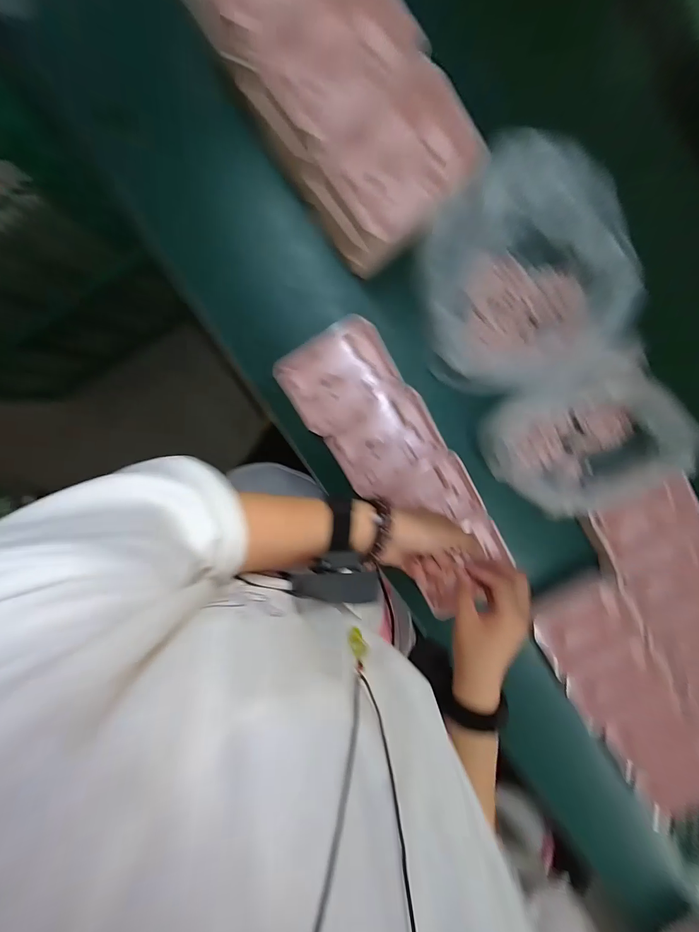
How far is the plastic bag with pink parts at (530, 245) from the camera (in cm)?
41.8
